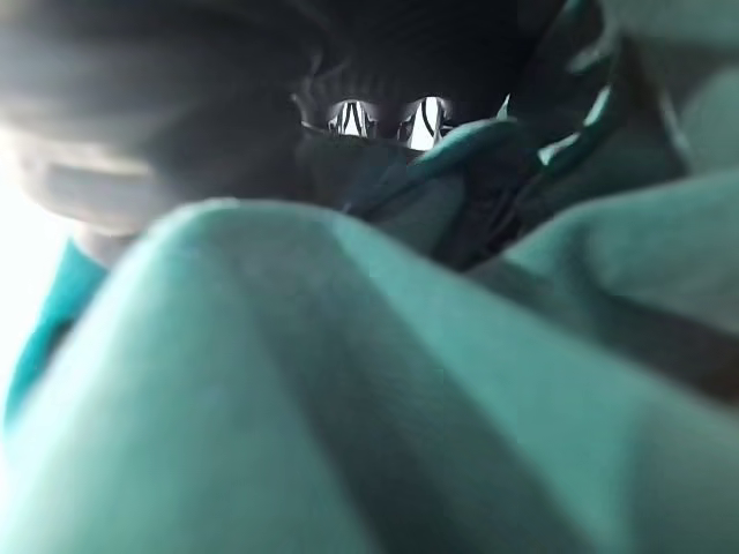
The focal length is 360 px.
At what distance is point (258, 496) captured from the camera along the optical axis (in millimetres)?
29

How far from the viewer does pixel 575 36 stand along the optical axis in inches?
2.41

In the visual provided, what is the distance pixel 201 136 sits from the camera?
0.05 m

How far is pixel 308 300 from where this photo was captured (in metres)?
0.04

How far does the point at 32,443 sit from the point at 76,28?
0.04 m

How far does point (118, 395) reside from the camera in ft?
0.11

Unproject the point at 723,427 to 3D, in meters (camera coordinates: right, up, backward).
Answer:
(0.030, -0.011, -0.029)

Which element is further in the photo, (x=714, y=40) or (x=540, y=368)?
(x=714, y=40)

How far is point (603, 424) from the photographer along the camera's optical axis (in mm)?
30

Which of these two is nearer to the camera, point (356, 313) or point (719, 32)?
point (356, 313)

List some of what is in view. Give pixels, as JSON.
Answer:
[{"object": "teal cloth", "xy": [345, 392]}]

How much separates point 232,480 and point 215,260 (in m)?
0.02

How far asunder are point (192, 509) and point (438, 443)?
0.02m

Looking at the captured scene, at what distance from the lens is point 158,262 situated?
0.135 ft

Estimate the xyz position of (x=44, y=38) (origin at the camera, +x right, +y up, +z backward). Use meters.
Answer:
(-0.033, 0.027, -0.038)

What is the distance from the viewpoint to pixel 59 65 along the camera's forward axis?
0.126ft

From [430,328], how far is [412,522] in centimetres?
1.7

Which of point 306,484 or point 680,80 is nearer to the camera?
point 306,484
